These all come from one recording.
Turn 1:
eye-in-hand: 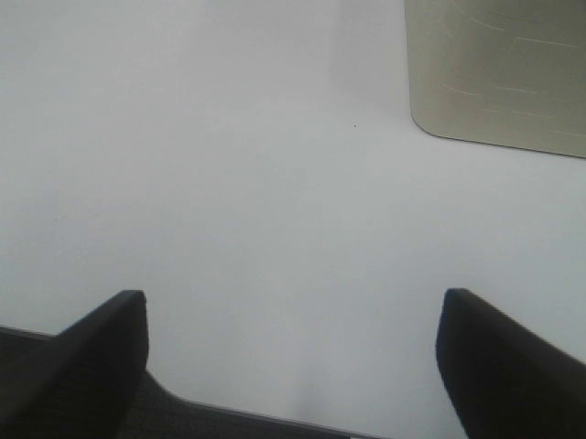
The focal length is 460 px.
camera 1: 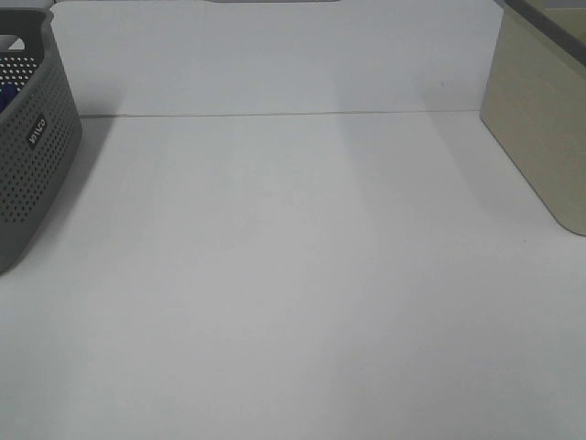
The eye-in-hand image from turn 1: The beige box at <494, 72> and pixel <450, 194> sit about 0.099 m from each other.
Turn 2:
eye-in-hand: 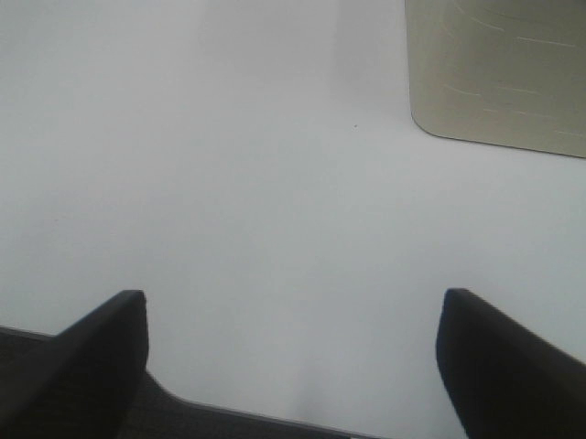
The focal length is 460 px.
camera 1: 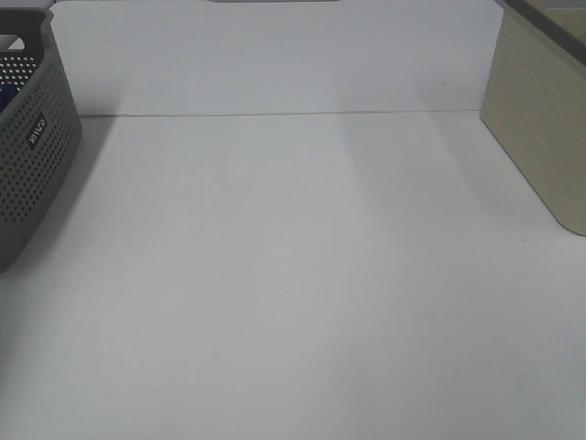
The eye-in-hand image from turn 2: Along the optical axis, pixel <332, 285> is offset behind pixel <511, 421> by 0.232 m.
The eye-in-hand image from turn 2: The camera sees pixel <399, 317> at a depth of 0.320 m.
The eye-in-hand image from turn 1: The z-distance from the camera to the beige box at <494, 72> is 0.354 m.
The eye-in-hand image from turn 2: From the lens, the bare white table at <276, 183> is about 0.361 m away.
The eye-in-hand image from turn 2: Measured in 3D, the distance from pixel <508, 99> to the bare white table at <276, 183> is 0.198 m.
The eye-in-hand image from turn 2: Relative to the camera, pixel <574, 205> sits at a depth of 0.386 m.
